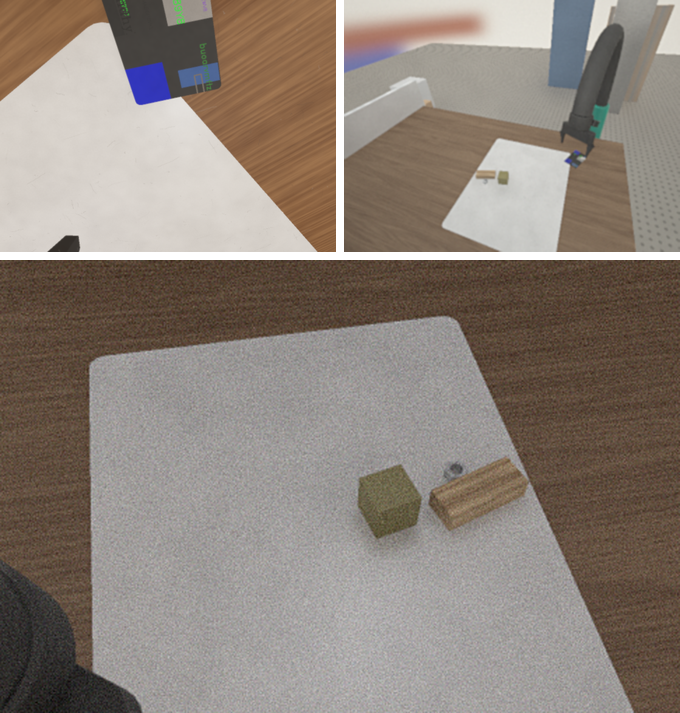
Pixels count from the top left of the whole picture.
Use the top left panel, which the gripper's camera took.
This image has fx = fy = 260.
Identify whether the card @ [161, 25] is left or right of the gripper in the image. left
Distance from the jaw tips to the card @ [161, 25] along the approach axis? 7.3cm
